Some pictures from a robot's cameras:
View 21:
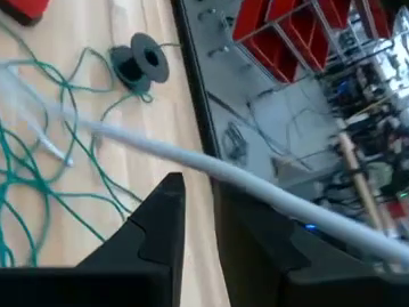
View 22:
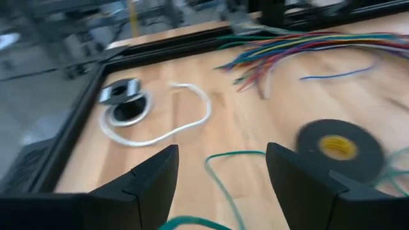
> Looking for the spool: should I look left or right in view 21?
Left
